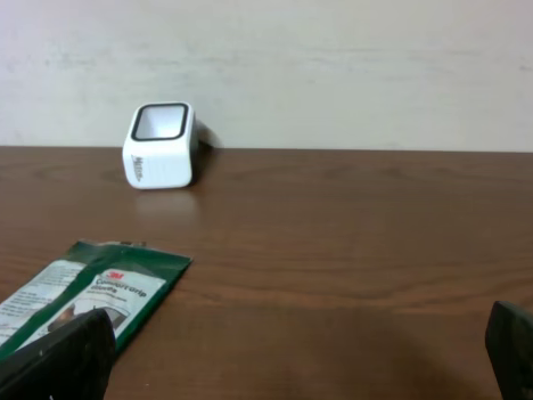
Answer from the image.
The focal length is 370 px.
jaw tip to the packet distance (mm) ... 287
